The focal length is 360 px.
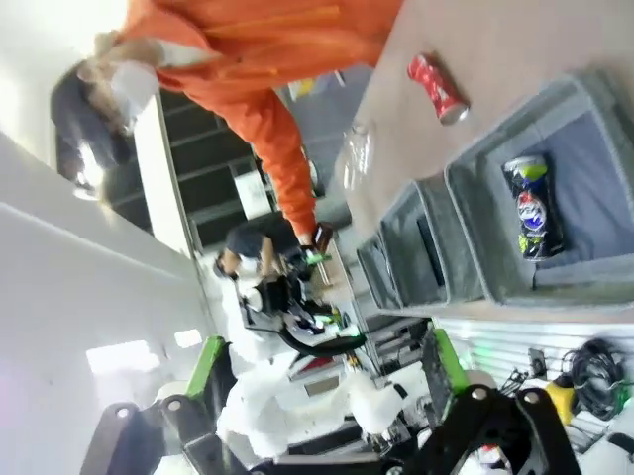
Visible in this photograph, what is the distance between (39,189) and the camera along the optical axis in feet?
6.21

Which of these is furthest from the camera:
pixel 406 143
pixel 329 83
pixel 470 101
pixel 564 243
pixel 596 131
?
pixel 329 83

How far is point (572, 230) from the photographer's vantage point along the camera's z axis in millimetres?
366

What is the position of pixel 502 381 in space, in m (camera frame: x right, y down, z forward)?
(0.506, 0.377, 0.842)

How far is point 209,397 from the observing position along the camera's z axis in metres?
0.11

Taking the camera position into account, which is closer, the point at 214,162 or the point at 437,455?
the point at 437,455

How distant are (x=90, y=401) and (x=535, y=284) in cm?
240.5

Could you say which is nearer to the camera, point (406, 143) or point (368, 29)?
point (368, 29)

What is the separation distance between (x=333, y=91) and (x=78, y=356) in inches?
123.17

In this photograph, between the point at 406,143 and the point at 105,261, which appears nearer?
the point at 406,143

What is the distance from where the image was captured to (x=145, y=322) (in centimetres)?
314.8

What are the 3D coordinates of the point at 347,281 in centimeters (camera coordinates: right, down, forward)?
(19.5, 24.8, 235.2)

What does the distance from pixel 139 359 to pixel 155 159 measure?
11.784 feet

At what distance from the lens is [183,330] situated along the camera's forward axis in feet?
13.71

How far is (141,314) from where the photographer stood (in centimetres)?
312.4

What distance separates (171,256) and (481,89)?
4.84m

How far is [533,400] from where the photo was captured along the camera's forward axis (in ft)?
0.28

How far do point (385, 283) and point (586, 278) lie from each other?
764 mm

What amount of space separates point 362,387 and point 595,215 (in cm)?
88.4

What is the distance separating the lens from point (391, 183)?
35.07 inches

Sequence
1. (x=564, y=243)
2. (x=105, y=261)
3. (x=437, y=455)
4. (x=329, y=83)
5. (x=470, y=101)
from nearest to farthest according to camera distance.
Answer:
(x=437, y=455)
(x=564, y=243)
(x=470, y=101)
(x=105, y=261)
(x=329, y=83)

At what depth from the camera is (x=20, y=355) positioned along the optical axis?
132.3 centimetres

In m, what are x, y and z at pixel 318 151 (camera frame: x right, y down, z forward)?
(0.012, -1.181, 4.511)
